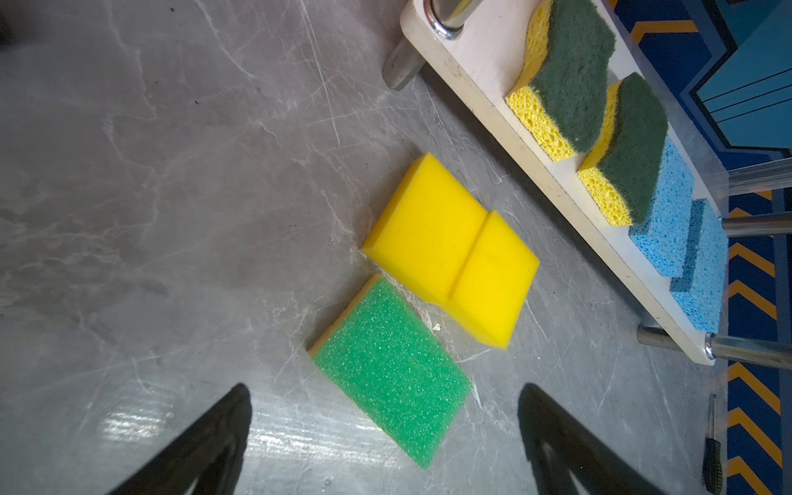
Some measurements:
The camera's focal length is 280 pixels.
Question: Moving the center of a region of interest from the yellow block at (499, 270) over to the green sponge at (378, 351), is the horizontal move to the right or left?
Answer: left

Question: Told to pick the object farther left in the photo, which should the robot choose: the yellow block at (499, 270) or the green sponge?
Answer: the green sponge

